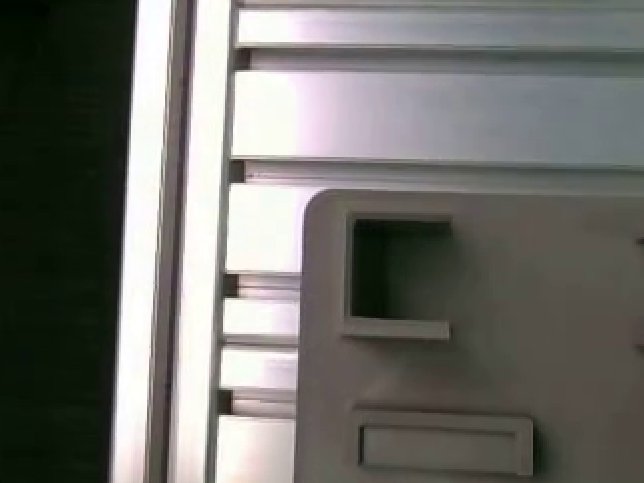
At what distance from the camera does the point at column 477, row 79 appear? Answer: About 10.6 inches.
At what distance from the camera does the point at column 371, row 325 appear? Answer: About 8.8 inches.
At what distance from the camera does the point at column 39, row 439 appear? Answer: About 42.3 inches.
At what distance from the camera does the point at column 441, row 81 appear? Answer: About 10.7 inches.
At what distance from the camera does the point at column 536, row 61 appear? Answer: About 10.6 inches.
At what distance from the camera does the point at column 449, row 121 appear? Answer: About 10.6 inches.
